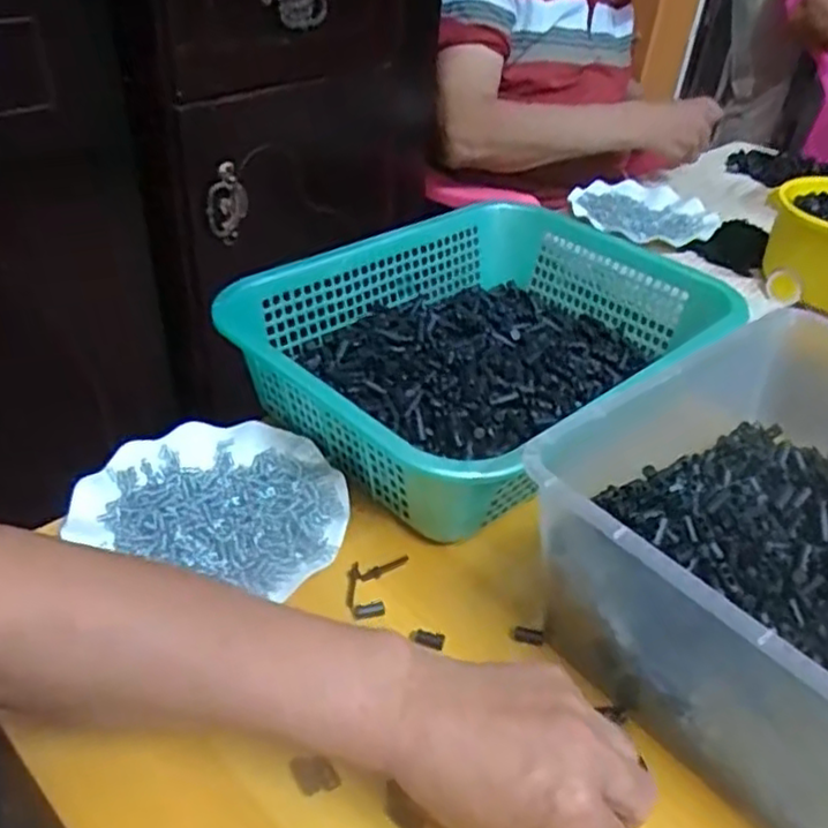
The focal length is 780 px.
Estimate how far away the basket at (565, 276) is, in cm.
66.9
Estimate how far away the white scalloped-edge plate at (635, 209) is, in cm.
103.6
